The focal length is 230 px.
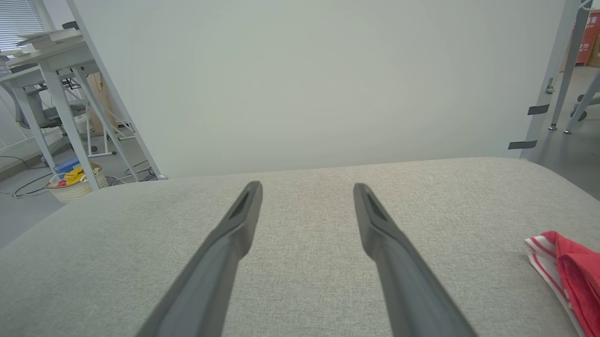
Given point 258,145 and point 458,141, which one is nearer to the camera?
point 458,141

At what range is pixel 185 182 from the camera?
0.53m

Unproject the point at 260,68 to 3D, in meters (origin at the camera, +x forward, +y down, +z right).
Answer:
(0.610, -0.264, -0.102)

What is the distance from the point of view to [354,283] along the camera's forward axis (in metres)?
0.24

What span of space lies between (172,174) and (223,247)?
927 mm

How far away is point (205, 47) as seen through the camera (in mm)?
609

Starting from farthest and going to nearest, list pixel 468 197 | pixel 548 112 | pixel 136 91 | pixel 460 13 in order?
pixel 136 91 > pixel 548 112 > pixel 460 13 > pixel 468 197

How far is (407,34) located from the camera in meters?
0.51

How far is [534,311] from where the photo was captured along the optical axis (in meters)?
0.19

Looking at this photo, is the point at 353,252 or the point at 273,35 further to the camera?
the point at 273,35

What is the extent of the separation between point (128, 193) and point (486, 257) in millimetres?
666

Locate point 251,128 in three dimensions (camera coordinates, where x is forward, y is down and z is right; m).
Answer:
(0.707, -0.120, -0.148)

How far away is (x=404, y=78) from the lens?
0.56m

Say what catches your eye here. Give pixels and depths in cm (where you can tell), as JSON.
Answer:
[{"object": "basket", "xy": [77, 184], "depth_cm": 127.6}, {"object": "garment", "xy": [569, 268]}]

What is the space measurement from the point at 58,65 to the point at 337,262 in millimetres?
1185

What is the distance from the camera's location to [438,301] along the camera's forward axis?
0.188 feet

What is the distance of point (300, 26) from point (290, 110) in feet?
0.68

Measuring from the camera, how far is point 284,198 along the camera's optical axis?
0.39 meters
